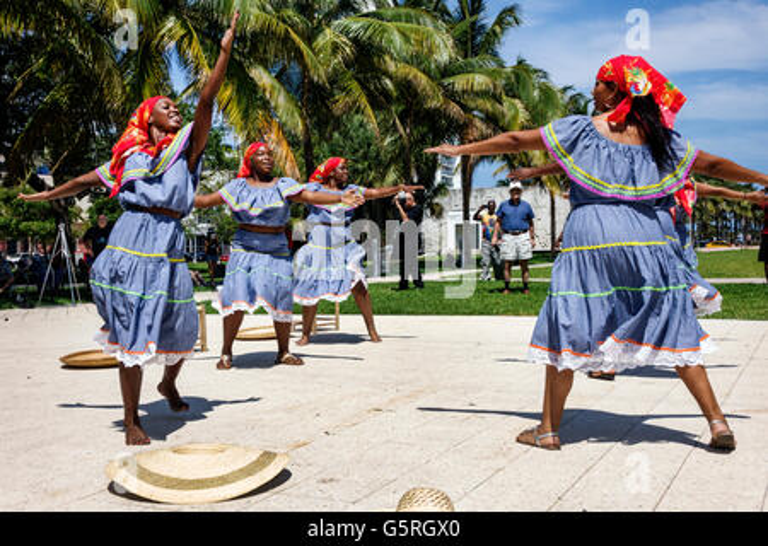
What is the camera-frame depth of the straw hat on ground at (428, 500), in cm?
237.3
